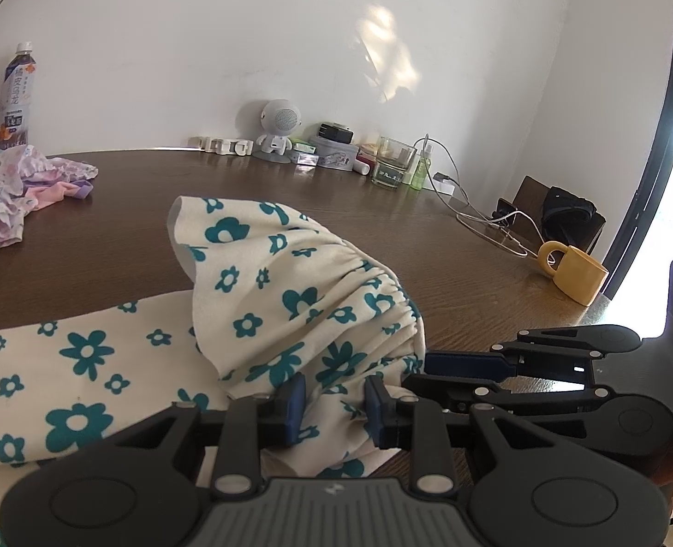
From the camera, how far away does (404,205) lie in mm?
638

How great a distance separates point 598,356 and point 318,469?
6.23 inches

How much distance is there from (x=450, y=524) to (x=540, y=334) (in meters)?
0.183

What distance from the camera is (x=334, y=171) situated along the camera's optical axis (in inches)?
29.27

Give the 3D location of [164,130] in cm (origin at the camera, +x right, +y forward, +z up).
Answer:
(-32.7, 56.1, 28.2)

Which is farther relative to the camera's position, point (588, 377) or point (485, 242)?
point (485, 242)

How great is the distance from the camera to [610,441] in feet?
0.291

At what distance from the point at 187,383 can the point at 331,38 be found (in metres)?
0.779

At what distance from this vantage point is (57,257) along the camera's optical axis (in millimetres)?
204

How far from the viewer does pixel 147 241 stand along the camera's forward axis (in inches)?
10.36

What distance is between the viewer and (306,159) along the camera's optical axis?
27.86 inches

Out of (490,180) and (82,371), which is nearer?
(82,371)

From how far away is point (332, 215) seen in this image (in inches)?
17.97

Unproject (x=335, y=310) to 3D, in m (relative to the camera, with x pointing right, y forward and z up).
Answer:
(0.000, 0.170, -0.018)

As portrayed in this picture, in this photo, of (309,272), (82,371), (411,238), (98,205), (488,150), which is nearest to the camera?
(82,371)

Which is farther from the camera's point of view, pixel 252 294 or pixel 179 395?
pixel 252 294

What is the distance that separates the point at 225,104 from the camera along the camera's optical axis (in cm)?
60.8

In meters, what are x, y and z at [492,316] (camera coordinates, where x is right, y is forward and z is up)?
(0.164, 0.332, -0.042)

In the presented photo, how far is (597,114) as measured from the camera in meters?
1.089

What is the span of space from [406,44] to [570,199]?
0.822 m

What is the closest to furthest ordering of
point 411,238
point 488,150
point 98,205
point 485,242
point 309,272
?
point 309,272, point 98,205, point 411,238, point 485,242, point 488,150

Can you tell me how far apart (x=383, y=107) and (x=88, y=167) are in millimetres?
726

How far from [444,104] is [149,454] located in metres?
1.132
